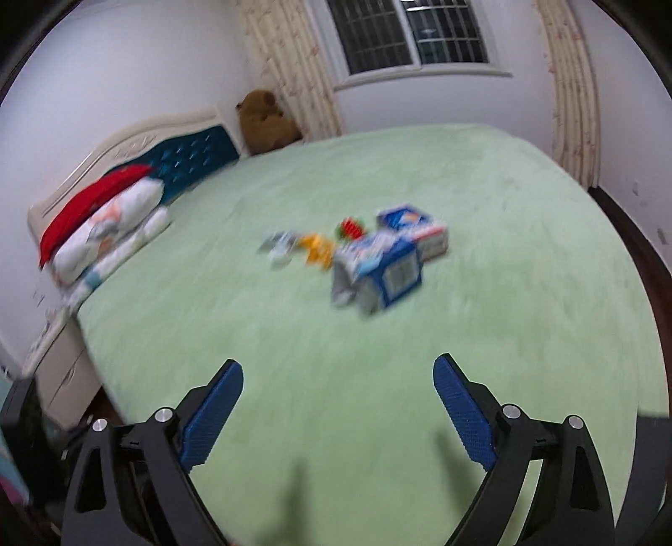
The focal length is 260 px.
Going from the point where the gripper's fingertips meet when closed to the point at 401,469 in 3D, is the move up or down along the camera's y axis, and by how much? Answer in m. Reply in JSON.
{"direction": "down", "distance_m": 0.072}

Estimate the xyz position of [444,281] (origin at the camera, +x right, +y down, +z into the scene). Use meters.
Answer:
(0.106, -0.011, 0.244)

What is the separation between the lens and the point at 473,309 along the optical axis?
0.21m

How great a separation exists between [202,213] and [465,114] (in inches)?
76.17

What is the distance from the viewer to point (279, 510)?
0.12 m

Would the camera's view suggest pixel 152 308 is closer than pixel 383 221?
No

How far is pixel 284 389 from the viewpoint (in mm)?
198

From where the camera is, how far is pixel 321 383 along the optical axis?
0.19 m

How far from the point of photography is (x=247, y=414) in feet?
0.61

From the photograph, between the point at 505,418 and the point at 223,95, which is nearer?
the point at 505,418

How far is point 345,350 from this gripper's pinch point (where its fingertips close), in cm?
8.5

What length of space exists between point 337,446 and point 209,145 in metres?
2.08

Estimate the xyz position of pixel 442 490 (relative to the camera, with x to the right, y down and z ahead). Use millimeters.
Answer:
(60, 116, 110)

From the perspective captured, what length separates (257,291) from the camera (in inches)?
12.58

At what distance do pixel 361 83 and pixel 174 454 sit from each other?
238.2cm

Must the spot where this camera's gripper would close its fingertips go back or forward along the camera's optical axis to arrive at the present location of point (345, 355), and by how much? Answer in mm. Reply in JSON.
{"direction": "forward", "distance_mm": 80}

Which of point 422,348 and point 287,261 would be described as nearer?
point 422,348

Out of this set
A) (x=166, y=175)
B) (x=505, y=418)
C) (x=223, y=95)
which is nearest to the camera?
(x=505, y=418)

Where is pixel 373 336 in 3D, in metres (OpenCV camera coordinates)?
(0.029, 0.038, 0.217)

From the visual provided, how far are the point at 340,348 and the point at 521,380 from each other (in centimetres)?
14.9

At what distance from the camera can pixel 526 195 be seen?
34.4 cm

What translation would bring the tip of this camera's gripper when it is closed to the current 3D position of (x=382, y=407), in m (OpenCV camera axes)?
(0.029, 0.043, 0.036)

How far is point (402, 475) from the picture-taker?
12.5 cm

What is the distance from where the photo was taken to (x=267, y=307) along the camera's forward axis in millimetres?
287

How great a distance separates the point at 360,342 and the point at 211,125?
7.072 feet

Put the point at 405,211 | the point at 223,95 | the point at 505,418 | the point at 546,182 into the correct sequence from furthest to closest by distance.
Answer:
1. the point at 223,95
2. the point at 546,182
3. the point at 405,211
4. the point at 505,418

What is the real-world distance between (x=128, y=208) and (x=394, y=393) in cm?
112.3
